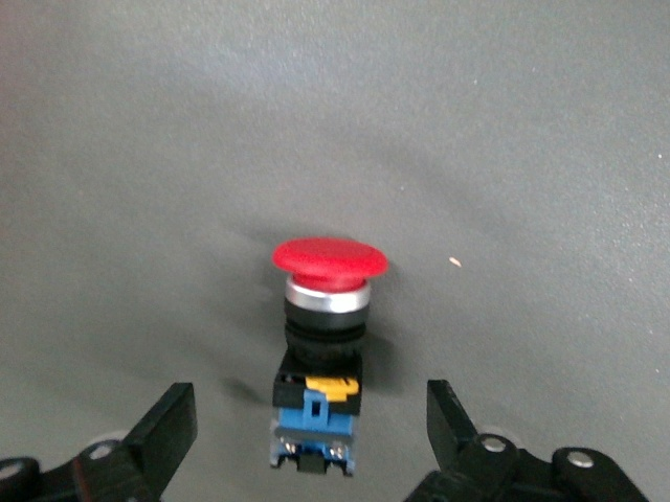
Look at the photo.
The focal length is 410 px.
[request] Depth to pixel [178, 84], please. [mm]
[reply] approximately 147 mm
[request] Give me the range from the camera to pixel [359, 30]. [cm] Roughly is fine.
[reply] approximately 14 cm
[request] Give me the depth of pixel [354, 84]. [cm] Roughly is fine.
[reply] approximately 14 cm
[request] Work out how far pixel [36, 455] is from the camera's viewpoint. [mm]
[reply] approximately 187 mm
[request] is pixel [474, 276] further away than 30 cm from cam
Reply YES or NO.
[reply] NO
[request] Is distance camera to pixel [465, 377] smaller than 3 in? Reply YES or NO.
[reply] NO
